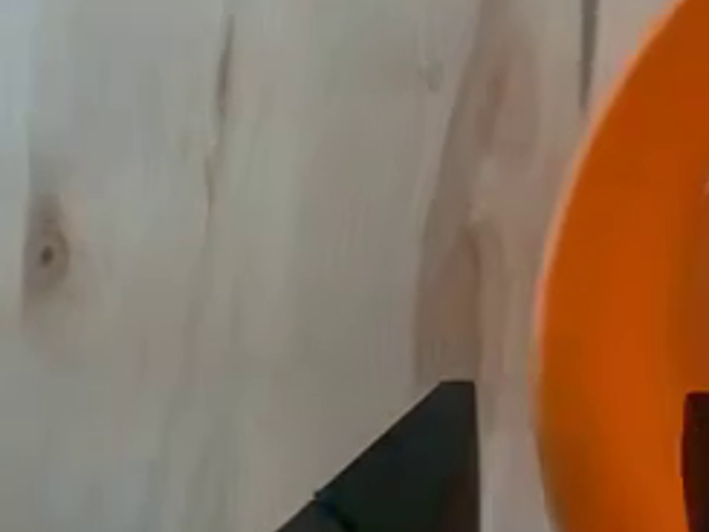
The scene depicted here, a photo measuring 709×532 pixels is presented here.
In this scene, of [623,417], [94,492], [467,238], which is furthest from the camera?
[94,492]

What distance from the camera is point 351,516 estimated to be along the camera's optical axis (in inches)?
2.88

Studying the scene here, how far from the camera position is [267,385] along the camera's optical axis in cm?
15.3

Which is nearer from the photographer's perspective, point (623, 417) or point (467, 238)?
point (623, 417)

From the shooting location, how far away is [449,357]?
0.145 metres

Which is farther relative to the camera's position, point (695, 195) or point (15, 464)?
point (15, 464)

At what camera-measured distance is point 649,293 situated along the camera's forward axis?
124 millimetres

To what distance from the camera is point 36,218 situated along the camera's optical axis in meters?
0.159

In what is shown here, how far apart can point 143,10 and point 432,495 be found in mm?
102

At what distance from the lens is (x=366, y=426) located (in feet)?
0.492

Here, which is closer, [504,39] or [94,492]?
[504,39]

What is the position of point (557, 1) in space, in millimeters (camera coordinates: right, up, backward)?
(30, 39, -135)

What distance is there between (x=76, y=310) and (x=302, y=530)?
0.319 feet

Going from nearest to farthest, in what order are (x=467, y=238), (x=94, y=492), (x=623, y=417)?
(x=623, y=417), (x=467, y=238), (x=94, y=492)

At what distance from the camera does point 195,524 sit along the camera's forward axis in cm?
15.9

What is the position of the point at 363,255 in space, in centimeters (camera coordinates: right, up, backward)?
(0.2, 0.2, -14.7)

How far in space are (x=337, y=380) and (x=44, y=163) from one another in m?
0.058

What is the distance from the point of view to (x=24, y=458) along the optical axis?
6.48 inches

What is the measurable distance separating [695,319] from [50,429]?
0.105m

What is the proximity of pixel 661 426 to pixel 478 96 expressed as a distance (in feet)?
0.181

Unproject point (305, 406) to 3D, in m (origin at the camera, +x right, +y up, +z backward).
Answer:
(-0.007, -0.022, -0.152)

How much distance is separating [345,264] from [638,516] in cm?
5.9

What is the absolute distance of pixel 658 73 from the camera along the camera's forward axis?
4.26 inches
